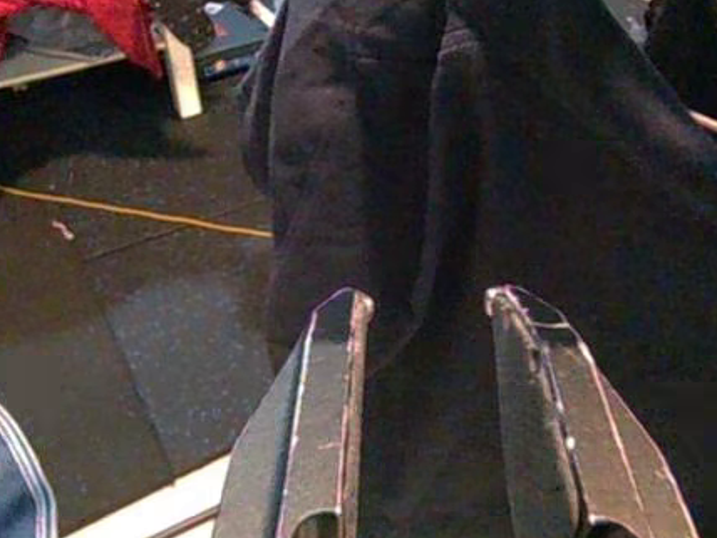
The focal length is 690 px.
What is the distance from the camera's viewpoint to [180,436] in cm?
97.7

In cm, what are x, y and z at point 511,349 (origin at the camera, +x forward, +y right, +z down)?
(9.6, 2.1, 1.1)

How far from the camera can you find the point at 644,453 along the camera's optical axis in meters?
0.07

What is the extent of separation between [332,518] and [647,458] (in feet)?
0.11

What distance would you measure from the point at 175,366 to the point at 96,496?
204 millimetres

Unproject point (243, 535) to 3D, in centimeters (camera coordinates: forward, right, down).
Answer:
(6.8, -1.1, 2.5)

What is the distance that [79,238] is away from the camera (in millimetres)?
1225

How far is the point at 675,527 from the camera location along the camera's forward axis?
6.7 centimetres

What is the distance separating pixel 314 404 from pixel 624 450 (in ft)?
0.11

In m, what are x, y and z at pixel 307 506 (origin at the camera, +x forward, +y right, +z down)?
(0.069, -0.005, 0.023)

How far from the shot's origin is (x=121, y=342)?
1076 mm

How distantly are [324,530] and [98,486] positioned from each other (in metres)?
0.97

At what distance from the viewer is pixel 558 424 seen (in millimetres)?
77

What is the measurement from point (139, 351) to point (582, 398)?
1.05 meters

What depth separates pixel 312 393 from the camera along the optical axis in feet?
0.27

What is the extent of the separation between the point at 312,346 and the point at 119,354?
1.04 meters

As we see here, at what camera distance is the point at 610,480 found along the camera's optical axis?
7.0cm

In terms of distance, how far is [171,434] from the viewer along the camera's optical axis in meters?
0.98
